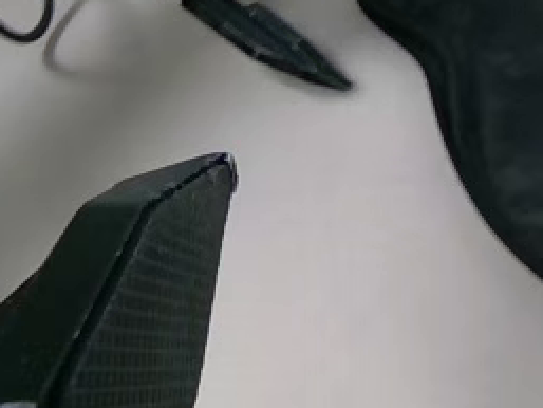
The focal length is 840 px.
Does the point at (20, 210) lie beyond 20 in of the camera? (yes/no) No
which is nearer, the point at (127, 218) or the point at (146, 51) The point at (127, 218)
Depth ordering question: the point at (117, 381) in front of the point at (258, 130) relative to the camera? (yes/no) Yes
what is distance of the point at (167, 178) to the camera About 3.7 in
What is the distance between the camera and the point at (216, 104)? About 14.5 in
What is the true 3D distance from the point at (258, 130) to the point at (20, 210)? About 4.0 in
